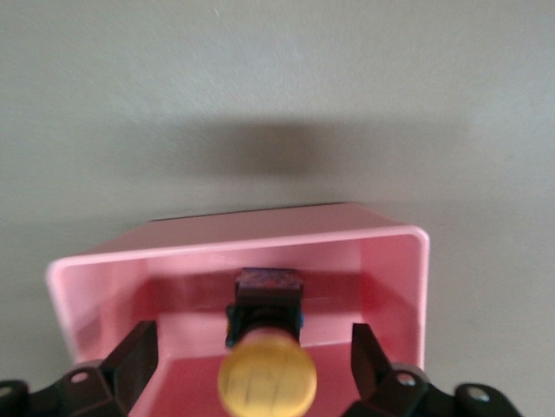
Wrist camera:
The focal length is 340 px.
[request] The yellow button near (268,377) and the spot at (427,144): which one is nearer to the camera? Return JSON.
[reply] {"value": "yellow button near (268,377)"}
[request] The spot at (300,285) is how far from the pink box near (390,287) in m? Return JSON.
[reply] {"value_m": 0.046}
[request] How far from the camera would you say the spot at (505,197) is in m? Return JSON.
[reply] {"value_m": 0.203}
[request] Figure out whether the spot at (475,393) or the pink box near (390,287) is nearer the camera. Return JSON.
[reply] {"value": "spot at (475,393)"}
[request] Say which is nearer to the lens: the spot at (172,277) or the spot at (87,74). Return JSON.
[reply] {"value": "spot at (87,74)"}
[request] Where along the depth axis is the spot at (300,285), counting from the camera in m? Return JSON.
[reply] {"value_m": 0.179}
